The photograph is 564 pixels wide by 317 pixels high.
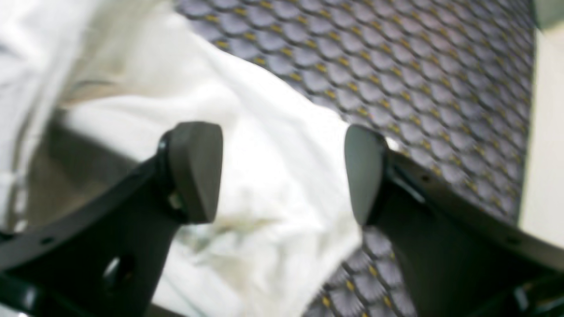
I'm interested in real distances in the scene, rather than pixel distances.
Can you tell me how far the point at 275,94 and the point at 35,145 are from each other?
17.6 cm

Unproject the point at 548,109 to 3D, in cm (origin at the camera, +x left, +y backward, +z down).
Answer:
(-34.7, -30.8, -6.5)

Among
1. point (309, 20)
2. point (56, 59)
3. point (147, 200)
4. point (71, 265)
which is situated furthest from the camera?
point (309, 20)

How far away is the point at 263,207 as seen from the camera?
201 mm

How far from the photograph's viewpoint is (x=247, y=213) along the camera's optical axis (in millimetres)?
198

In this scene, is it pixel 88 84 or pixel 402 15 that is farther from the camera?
pixel 402 15

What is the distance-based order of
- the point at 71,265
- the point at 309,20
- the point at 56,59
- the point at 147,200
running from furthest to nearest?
the point at 309,20, the point at 56,59, the point at 147,200, the point at 71,265

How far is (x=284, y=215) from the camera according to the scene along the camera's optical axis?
205 millimetres

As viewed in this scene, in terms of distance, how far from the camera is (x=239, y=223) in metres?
0.196

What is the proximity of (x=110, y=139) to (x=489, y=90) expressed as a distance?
1.303ft

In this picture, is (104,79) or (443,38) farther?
(443,38)

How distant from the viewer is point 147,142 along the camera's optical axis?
187 millimetres

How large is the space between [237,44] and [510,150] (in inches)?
12.90

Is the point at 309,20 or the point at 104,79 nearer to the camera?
the point at 104,79

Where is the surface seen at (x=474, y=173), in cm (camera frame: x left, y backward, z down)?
(-21.0, -26.2, 1.6)

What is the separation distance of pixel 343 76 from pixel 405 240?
0.198m

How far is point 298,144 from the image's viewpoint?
21.0 cm

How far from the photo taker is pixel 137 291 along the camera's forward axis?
6.8 cm

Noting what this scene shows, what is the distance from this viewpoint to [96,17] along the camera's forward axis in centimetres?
18.0

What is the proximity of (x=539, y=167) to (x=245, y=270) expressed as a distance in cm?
36.4

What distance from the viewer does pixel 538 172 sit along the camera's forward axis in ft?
0.940

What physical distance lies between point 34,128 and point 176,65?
0.106 metres

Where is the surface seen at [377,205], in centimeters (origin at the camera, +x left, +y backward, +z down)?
(-3.2, -8.1, 1.6)
